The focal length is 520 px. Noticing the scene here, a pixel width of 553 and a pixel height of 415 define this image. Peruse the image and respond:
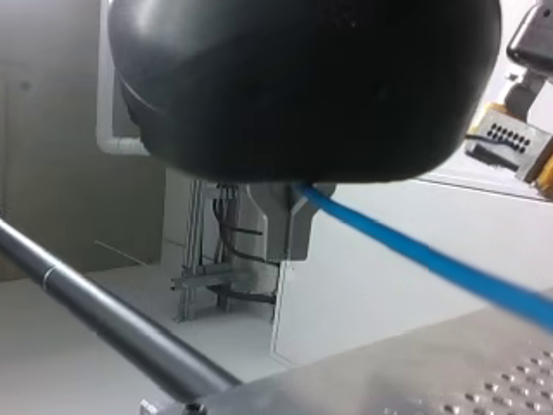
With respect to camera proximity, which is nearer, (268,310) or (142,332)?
(142,332)

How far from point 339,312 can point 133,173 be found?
134.7cm

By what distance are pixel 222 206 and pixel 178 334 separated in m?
0.52

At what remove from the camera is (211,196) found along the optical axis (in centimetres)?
201.6

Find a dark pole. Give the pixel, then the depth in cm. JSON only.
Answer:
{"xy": [75, 300], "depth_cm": 38.5}

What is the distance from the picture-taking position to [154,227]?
2652 mm

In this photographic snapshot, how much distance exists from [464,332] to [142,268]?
2383 mm

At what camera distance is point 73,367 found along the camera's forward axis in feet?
5.10

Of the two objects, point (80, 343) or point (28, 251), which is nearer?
point (28, 251)

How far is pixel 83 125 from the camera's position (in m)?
2.26

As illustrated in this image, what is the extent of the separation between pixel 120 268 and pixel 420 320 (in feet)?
5.29

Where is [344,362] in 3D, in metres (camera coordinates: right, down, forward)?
(0.034, 0.078, 0.266)

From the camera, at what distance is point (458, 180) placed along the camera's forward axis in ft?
4.29

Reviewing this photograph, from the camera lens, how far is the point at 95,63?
88.19 inches

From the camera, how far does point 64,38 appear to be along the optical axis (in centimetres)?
212.1

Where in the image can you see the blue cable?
(436, 260)

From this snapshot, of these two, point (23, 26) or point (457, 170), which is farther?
point (23, 26)

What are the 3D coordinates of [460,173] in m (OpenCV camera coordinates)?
(0.456, -0.083, 1.338)

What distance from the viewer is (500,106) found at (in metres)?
0.29
